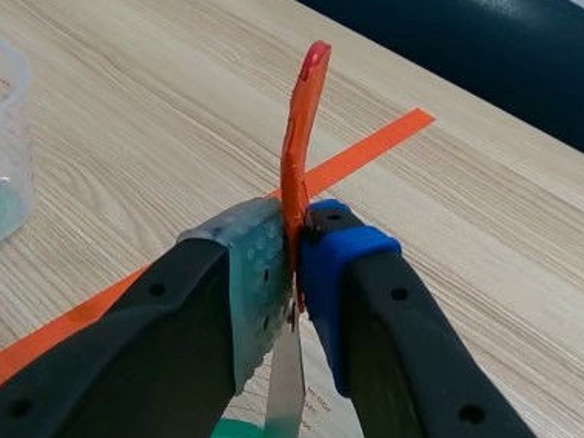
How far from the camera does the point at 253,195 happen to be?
1.268 ft

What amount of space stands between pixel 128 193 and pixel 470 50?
346mm

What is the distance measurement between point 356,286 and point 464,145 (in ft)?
1.270

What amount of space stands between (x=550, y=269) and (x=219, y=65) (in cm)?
30.2

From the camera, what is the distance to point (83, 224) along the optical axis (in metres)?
0.353

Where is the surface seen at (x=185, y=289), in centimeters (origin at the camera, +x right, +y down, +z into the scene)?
(-1.5, 1.0, 9.0)

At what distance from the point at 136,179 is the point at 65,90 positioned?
0.369ft

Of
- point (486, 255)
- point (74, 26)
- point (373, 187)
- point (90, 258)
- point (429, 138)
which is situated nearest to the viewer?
point (90, 258)

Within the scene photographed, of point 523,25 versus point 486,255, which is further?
point 523,25

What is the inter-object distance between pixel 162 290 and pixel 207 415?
24 millimetres

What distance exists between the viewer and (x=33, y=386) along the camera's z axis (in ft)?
0.228

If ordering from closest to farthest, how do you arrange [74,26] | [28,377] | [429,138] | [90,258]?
[28,377] < [90,258] < [429,138] < [74,26]

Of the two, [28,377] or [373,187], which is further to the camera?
[373,187]

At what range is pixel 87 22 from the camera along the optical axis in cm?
52.3

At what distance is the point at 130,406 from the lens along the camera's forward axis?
76 mm

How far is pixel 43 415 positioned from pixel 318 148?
0.375m

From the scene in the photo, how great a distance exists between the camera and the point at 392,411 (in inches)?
2.99

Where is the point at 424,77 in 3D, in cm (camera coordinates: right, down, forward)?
(11.8, -12.5, 52.6)

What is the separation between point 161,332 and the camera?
8.2 cm

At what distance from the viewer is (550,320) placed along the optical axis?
33.6 cm

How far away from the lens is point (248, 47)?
0.527 meters

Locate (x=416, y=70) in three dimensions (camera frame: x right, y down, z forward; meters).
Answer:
(0.112, -0.134, 0.533)

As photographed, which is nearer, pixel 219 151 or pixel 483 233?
pixel 483 233
